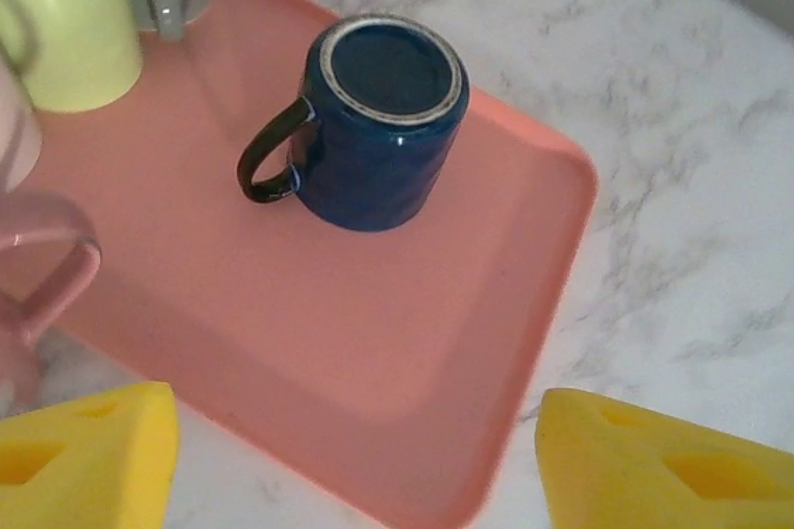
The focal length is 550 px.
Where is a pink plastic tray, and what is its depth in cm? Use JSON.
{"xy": [327, 373], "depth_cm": 27.7}
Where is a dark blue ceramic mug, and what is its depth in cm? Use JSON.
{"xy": [375, 133], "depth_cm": 25.2}
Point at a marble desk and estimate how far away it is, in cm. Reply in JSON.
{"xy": [694, 189], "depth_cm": 38.9}
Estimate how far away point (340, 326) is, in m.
0.290
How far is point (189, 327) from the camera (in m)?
0.275
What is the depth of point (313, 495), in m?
0.252
